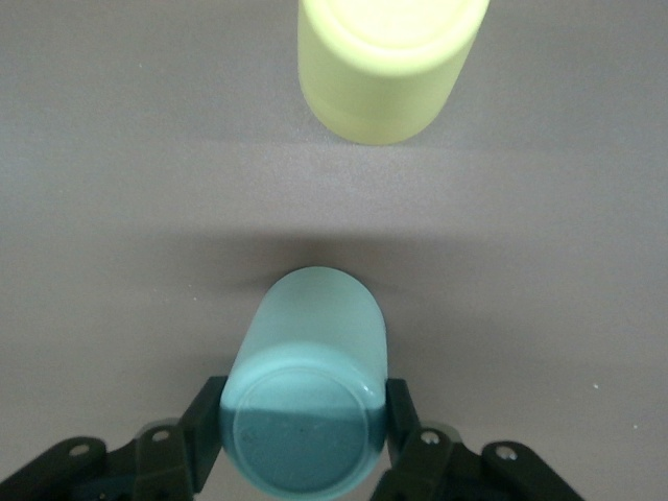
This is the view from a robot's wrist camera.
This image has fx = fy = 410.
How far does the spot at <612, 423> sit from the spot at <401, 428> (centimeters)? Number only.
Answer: 16
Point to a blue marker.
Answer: no blue marker visible
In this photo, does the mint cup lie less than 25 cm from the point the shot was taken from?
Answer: yes
